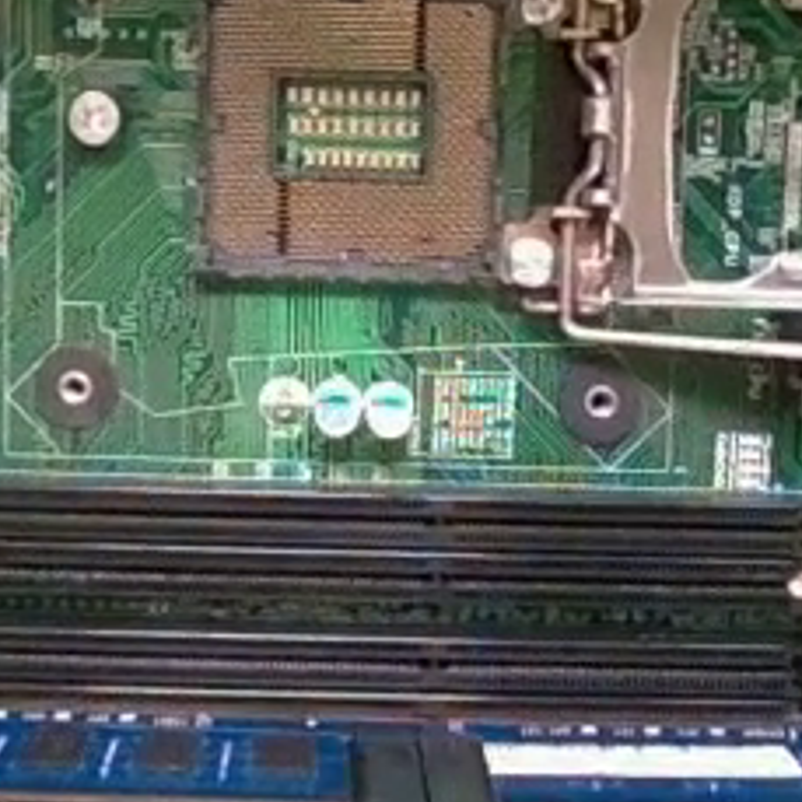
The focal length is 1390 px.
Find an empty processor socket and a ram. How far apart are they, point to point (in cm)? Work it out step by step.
Empty processor socket: at (351, 120), depth: about 19.4 cm
Ram: at (110, 754), depth: about 18.2 cm
Gap in the image plane: about 9.2 cm
Depth gap = 19.4 - 18.2 = 1.2 cm
Straight-line distance = sqrt(gap in the image plane^2 + depth gap^2) = sqrt(9.2^2 + 1.2^2) = 9.3 cm
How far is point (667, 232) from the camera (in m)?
0.187
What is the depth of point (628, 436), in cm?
19.9
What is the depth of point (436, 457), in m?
0.200
